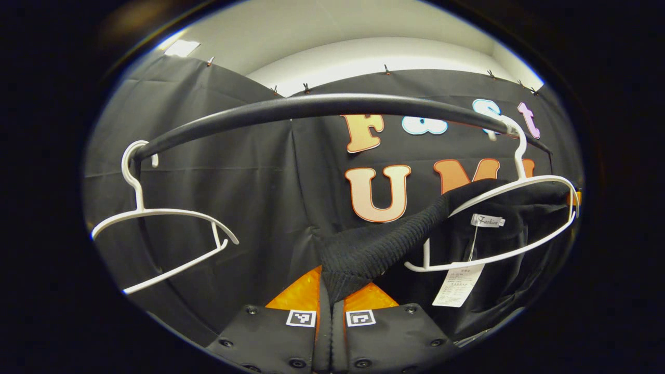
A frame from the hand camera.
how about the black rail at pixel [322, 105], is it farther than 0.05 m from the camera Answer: Yep
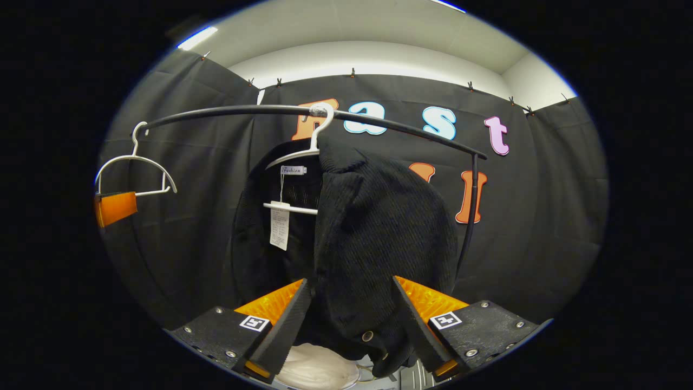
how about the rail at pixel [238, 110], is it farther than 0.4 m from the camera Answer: Nope
